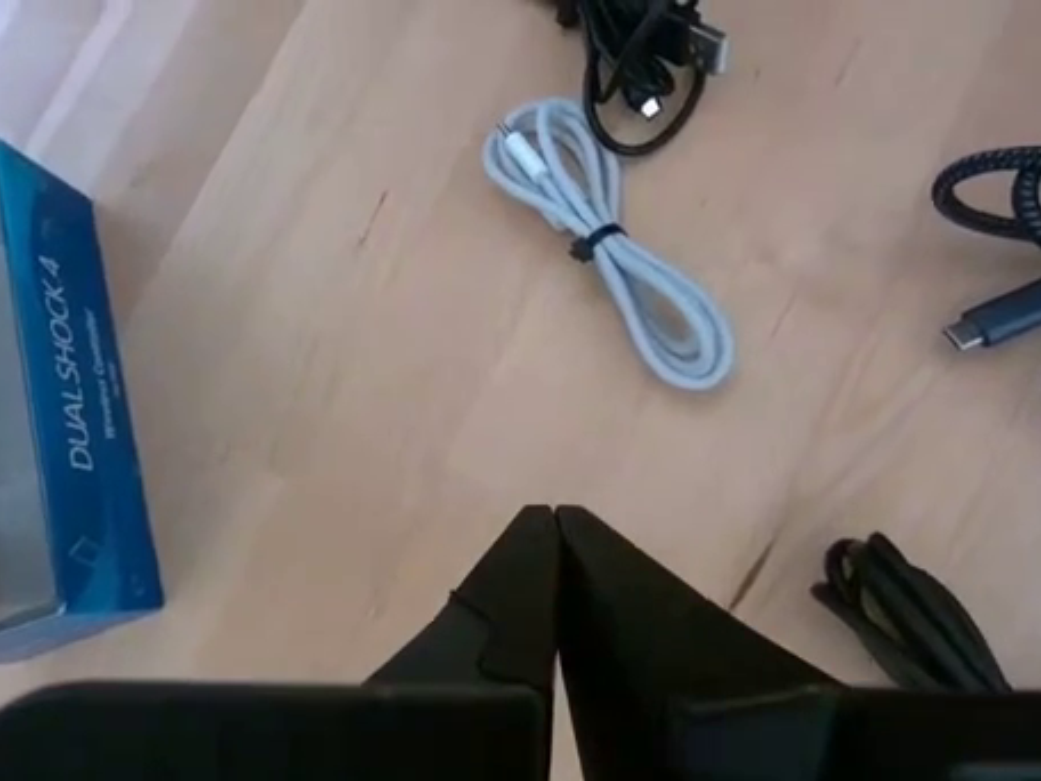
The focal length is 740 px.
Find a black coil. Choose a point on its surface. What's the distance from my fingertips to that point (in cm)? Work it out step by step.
Where the fingertips would meet: at (545, 547), depth ≈ 11.0 cm
Black coil: at (909, 615), depth ≈ 19.1 cm
Forward = object depth − fingertip depth = 19.1 − 11.0 = 8.1 cm
Right of the fingertips ≈ 10.2 cm
Down from the fingertips ≈ 3.2 cm
Straight-line distance = √(forward² + right² + down²) = √(8.1² + 10.2² + 3.2²) = 13.4 cm
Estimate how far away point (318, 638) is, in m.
0.249
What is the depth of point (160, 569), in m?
0.267
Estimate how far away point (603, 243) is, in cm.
23.7
